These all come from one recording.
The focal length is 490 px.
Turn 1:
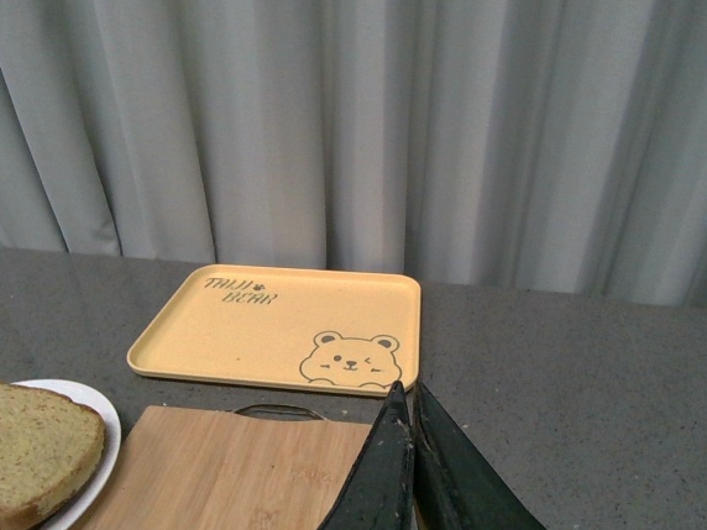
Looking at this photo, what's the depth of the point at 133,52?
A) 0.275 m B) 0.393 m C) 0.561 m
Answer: C
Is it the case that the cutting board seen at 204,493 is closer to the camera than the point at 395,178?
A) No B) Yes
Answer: B
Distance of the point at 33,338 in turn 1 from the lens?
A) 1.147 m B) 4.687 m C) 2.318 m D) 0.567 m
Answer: D
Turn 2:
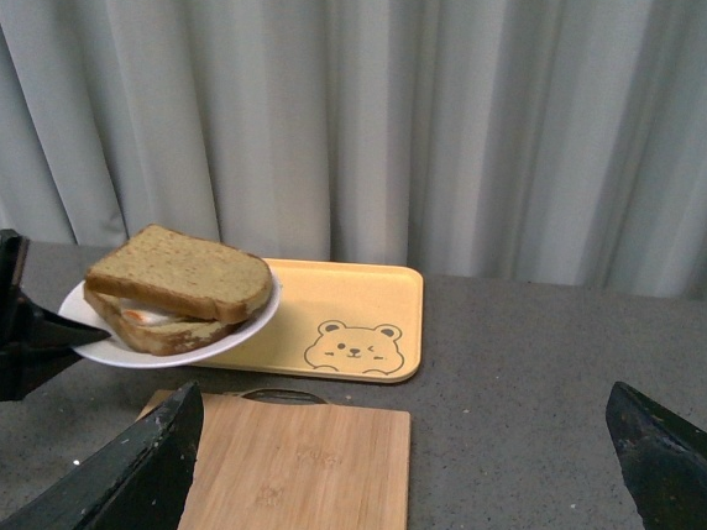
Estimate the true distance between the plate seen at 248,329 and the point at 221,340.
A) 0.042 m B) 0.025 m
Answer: B
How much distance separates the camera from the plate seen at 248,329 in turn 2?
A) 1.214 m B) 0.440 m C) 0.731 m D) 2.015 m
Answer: B
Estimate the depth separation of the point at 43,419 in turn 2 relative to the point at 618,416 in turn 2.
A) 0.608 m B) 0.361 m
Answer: B
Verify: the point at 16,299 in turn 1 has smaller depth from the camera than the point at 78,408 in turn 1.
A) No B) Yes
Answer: A
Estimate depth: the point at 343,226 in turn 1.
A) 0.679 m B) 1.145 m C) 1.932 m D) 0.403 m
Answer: A
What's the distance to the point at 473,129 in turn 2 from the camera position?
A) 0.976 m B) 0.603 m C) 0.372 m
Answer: B
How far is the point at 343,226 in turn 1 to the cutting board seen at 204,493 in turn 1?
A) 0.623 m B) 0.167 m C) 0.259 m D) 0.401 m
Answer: D
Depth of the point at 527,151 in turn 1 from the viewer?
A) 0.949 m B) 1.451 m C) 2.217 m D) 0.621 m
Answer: D
